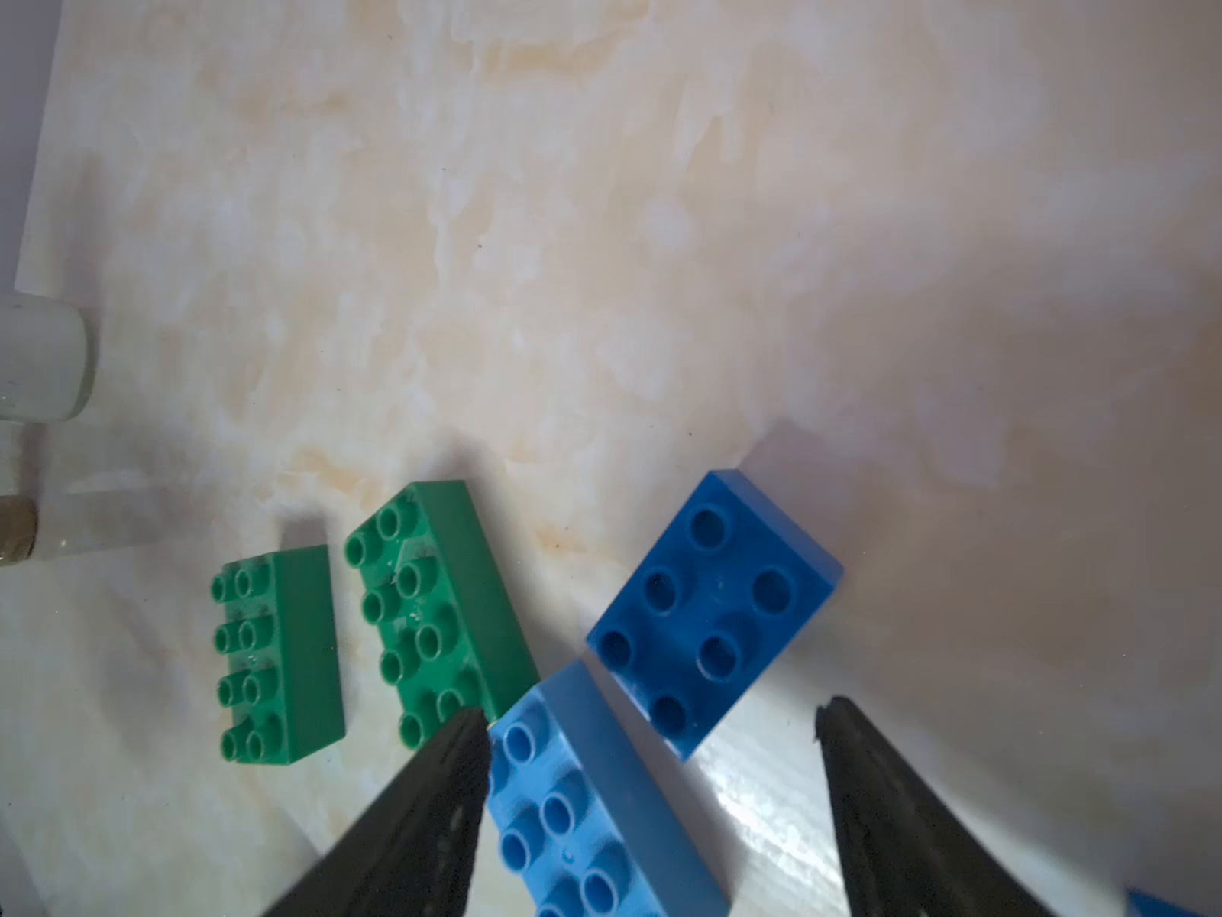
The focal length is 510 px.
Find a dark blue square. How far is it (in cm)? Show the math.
Pixel: (709, 611)
Edge pixels: (645, 559), (768, 666)
Apparent size = sqrt((768 - 645)^2 + (666 - 559)^2) = 163 px
True size ≈ 3.2 cm
Depth = focal length * true size / apparent size = 510 * 3.2 / 163 = 10.0 cm
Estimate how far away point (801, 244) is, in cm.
12.3
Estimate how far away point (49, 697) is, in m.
0.295
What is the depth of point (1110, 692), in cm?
9.4
